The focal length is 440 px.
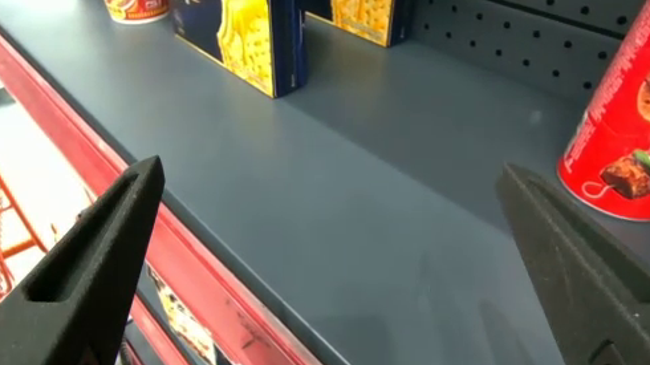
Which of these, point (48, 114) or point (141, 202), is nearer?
point (141, 202)

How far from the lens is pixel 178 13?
0.420m

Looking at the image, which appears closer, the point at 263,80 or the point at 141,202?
the point at 141,202

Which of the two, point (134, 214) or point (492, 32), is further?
point (492, 32)

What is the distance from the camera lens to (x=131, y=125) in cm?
34.0

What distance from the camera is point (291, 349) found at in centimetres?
21.2

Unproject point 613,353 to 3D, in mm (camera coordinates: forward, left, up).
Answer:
(80, -51, -31)

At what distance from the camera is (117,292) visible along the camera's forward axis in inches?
3.50

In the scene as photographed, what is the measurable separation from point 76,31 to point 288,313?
40.5 centimetres

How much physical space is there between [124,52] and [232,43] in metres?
0.128

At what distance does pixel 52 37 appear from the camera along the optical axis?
440 mm

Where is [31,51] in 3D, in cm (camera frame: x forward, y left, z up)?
(42.2, 29.4, 13.2)

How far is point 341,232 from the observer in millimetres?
270

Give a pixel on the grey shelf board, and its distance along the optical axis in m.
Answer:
(384, 213), 0.280 m

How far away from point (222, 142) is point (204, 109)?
0.152 ft

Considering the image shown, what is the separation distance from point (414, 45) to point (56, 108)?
330mm

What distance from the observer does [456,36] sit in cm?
41.9

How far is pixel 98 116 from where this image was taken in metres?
0.348
